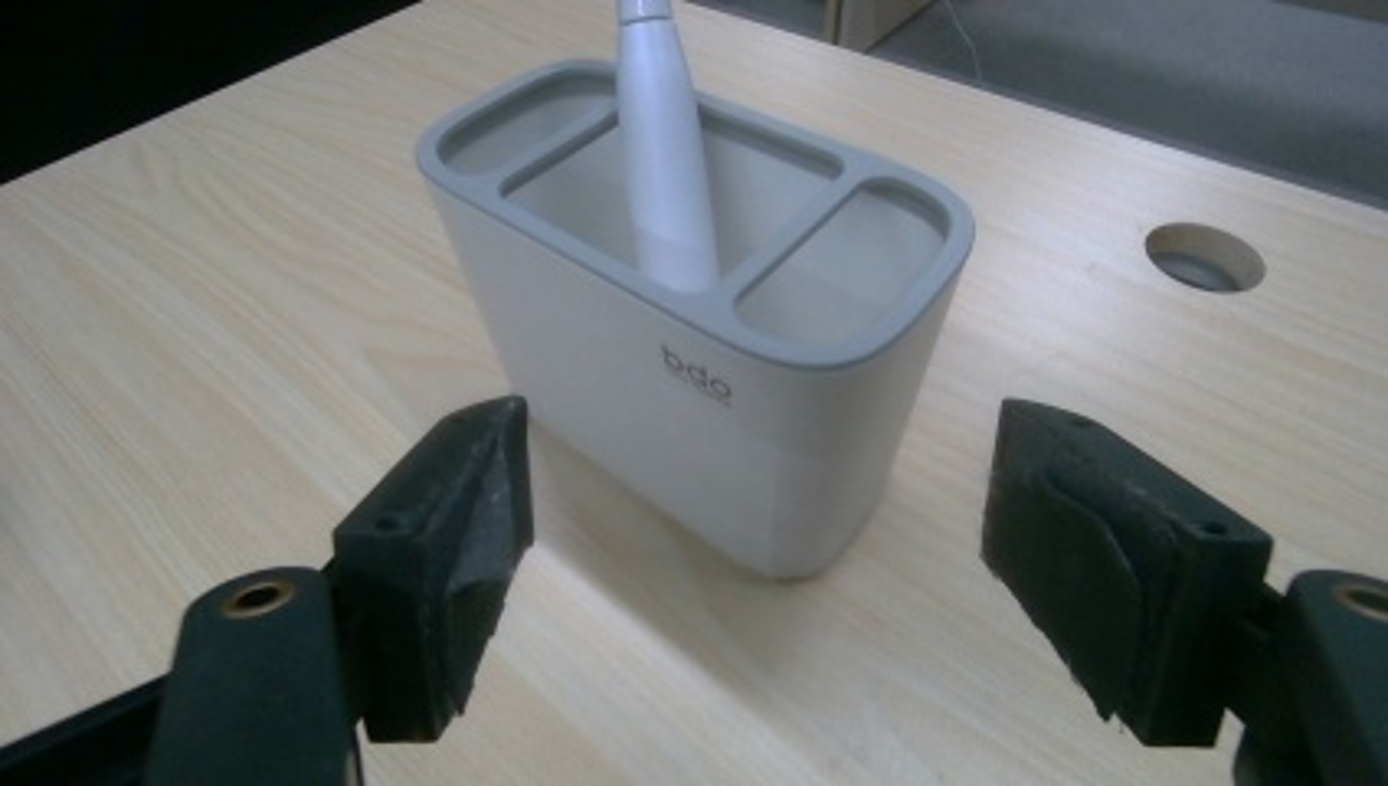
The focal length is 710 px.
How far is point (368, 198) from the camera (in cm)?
37.4
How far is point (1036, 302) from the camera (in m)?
0.311
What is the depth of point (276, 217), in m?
0.366
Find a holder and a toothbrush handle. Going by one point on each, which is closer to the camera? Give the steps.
Holder: at (689, 394), depth ≈ 17.6 cm
Toothbrush handle: at (662, 149), depth ≈ 20.1 cm
Depths: 17.6 < 20.1
Answer: holder
